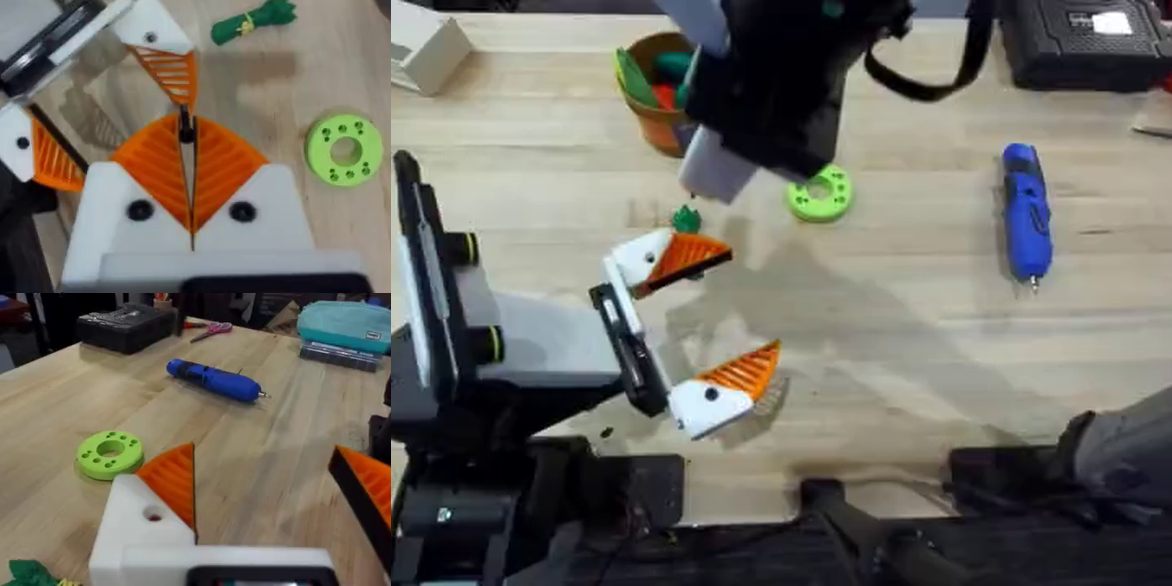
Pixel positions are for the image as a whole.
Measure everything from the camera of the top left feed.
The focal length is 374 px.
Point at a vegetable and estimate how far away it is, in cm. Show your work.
Position in the image: (253, 18)
Edge pixels: (212, 42), (293, 3)
Size in the image = sqrt((293 - 212)**2 + (42 - 3)**2) = 90 px
Physical size ~ 9.7 cm
Depth = focal length * physical size / size in the image = 374 * 9.7 / 90 = 40.3 cm
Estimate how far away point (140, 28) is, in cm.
27.4
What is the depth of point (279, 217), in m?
0.13
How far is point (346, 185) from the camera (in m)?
0.45
